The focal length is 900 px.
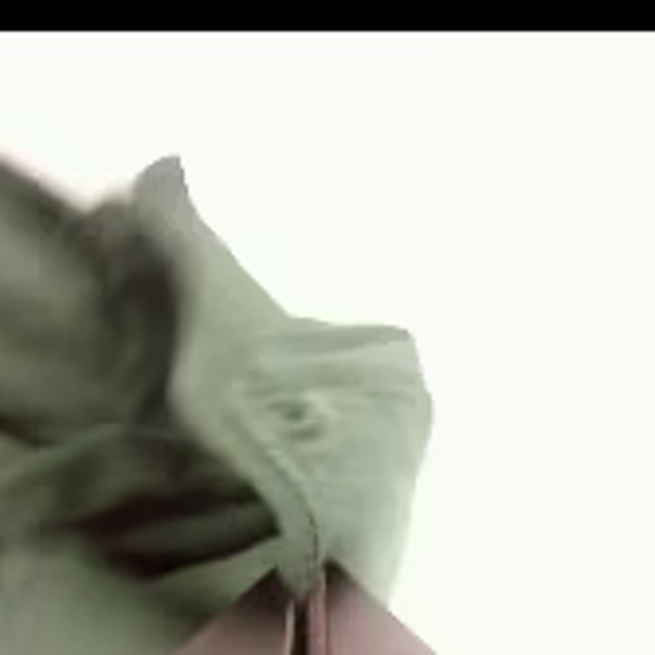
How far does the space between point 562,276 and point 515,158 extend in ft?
0.18

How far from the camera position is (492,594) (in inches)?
15.97

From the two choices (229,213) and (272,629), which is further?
(229,213)

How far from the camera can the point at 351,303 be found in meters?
0.41

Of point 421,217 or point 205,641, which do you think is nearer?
point 205,641

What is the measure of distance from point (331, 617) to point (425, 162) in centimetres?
28.8

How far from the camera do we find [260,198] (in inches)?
16.42

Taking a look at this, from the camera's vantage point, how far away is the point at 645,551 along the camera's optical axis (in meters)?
0.41

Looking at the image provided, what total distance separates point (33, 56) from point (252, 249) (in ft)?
0.45

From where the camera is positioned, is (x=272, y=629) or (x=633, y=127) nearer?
(x=272, y=629)

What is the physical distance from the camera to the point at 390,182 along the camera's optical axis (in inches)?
16.31

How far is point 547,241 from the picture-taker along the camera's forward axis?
408 millimetres

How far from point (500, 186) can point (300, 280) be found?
9.8 cm

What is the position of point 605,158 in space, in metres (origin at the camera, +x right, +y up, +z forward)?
(0.122, 0.074, 0.409)

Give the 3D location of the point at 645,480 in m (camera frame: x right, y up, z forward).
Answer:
(0.143, -0.069, 0.407)

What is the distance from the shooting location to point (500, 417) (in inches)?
16.12

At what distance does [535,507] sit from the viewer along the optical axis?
0.41 m

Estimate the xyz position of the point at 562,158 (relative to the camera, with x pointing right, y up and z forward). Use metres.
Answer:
(0.103, 0.074, 0.409)

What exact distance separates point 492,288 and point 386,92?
0.10m

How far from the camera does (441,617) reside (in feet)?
1.32

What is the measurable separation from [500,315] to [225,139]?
0.15 metres
